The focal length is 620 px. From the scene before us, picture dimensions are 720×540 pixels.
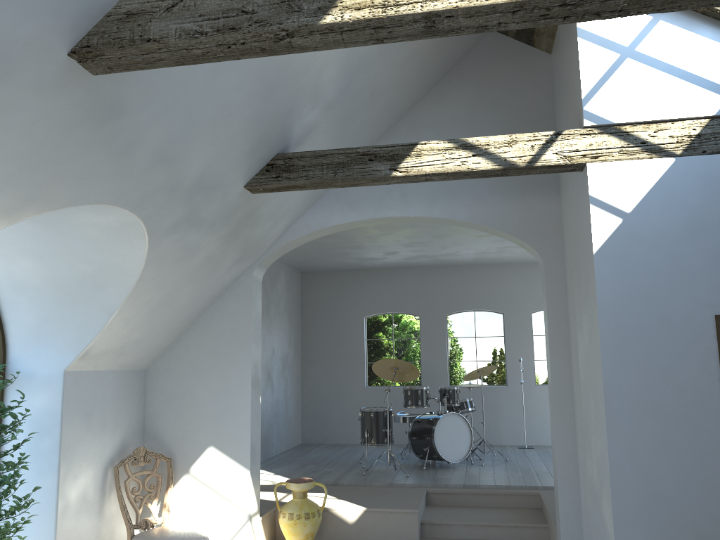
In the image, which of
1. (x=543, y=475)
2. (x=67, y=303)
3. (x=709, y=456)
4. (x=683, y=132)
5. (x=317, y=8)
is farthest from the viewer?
(x=543, y=475)

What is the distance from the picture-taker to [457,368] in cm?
1039

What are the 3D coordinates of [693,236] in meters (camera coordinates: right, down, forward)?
(2.06, -0.21, 3.85)

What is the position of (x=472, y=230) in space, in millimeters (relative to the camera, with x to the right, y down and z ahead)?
(1399, -487, 7778)

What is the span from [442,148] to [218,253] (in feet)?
6.53

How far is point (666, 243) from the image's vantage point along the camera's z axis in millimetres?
3875

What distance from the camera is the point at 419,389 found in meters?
8.05

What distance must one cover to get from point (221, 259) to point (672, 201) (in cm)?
335

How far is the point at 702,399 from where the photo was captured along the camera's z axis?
12.2 ft

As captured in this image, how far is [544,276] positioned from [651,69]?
1.84m

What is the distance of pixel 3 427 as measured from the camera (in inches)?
157

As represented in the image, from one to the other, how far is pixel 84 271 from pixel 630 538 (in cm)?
394

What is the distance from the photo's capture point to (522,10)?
2288 millimetres

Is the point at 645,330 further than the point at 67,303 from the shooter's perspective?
No

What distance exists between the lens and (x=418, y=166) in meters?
4.26

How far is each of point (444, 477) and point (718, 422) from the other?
4059 mm

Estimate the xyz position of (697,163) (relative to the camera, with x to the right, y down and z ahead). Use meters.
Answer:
(2.12, -0.67, 3.91)

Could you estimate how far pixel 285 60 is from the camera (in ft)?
12.1

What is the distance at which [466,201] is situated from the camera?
17.8ft

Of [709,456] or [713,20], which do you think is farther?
[713,20]

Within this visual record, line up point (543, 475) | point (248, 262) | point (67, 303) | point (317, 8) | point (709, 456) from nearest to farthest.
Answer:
point (317, 8), point (709, 456), point (67, 303), point (248, 262), point (543, 475)

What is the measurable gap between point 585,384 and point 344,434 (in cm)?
659

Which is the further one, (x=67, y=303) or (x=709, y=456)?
(x=67, y=303)
